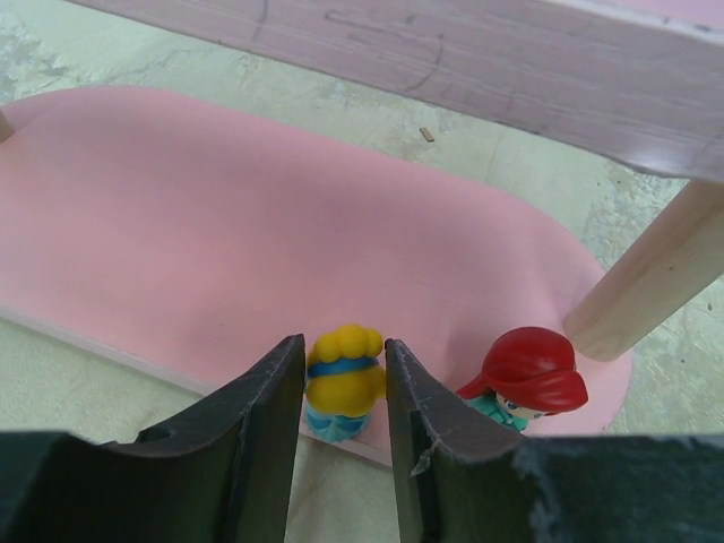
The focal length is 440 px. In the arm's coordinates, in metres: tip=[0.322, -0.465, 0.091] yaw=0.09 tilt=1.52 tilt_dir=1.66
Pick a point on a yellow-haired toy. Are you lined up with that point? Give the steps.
Yellow-haired toy: at (345, 373)
Spot straight below the gripper: (344, 347)
Error right in the image ≈ 0.000 m
Error up in the image ≈ -0.012 m
Image right, in the arm's axes = (cos(yaw), sin(yaw)) = (cos(0.09), sin(0.09)) = (0.996, 0.090)
Image up, in the arm's axes = (-sin(yaw), cos(yaw)) = (-0.090, 0.996)
Move = error right × image right + error up × image up = 0.000 × (0.996, 0.090) + (-0.012) × (-0.090, 0.996) = (0.001, -0.012) m
New position = tip + move = (0.322, -0.465) + (0.001, -0.012) = (0.323, -0.477) m
Distance to move = √(0.001² + (-0.012)²) = 0.012 m
Lined up (within 0.02 m)? 0.012 < 0.02, so yes
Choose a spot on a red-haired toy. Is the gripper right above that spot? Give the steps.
Red-haired toy: at (528, 379)
Spot straight below the gripper: (344, 347)
Error right in the image ≈ 0.063 m
Error up in the image ≈ -0.008 m
Image right, in the arm's axes = (cos(yaw), sin(yaw)) = (cos(0.09), sin(0.09)) = (0.996, 0.090)
Image up, in the arm's axes = (-sin(yaw), cos(yaw)) = (-0.090, 0.996)
Move = error right × image right + error up × image up = 0.063 × (0.996, 0.090) + (-0.008) × (-0.090, 0.996) = (0.063, -0.002) m
New position = tip + move = (0.322, -0.465) + (0.063, -0.002) = (0.385, -0.467) m
Distance to move = √(0.063² + (-0.002)²) = 0.063 m
Lined up (within 0.02 m)? 0.063 ≥ 0.02, so no
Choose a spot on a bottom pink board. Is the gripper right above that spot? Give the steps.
Bottom pink board: at (182, 232)
Spot straight below the gripper: (344, 347)
Error right in the image ≈ -0.086 m
Error up in the image ≈ 0.088 m
Image right, in the arm's axes = (cos(yaw), sin(yaw)) = (cos(0.09), sin(0.09)) = (0.996, 0.090)
Image up, in the arm's axes = (-sin(yaw), cos(yaw)) = (-0.090, 0.996)
Move = error right × image right + error up × image up = -0.086 × (0.996, 0.090) + 0.088 × (-0.090, 0.996) = (-0.094, 0.080) m
New position = tip + move = (0.322, -0.465) + (-0.094, 0.080) = (0.228, -0.385) m
Distance to move = √((-0.094)² + 0.080²) = 0.123 m
Lined up (within 0.02 m)? 0.123 ≥ 0.02, so no
